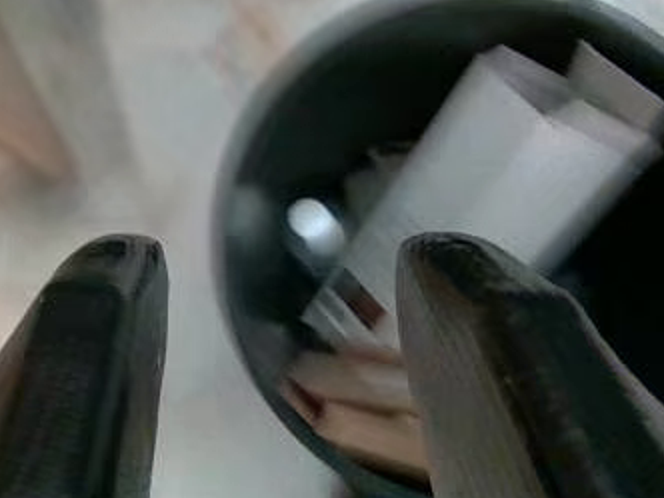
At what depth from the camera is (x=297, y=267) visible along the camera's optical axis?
0.573 metres

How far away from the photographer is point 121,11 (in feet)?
2.444

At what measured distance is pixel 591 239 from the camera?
559 millimetres

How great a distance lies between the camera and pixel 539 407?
0.067m

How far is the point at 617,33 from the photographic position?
0.445 metres

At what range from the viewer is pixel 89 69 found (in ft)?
2.399

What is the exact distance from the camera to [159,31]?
73.9 centimetres

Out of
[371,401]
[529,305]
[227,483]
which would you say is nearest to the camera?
[529,305]

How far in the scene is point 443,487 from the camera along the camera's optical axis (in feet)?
0.315

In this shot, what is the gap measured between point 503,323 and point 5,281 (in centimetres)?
69.3

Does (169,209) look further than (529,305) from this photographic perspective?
Yes

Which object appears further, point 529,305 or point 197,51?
point 197,51

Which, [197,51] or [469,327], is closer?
[469,327]

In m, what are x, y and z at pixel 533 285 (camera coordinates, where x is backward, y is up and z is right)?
(-0.081, -0.003, 0.019)

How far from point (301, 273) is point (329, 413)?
20.4cm

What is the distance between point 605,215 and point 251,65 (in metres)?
0.344

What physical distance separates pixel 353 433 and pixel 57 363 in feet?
1.084

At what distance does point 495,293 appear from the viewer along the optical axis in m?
0.078

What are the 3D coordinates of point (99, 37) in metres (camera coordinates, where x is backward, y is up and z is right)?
(-0.739, 0.200, -0.219)

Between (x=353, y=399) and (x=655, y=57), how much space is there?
0.237 m

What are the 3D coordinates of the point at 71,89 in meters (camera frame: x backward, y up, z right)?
(-0.726, 0.148, -0.242)

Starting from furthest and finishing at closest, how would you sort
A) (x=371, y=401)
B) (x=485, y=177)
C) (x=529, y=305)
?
1. (x=485, y=177)
2. (x=371, y=401)
3. (x=529, y=305)

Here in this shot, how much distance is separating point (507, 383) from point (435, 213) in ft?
1.560
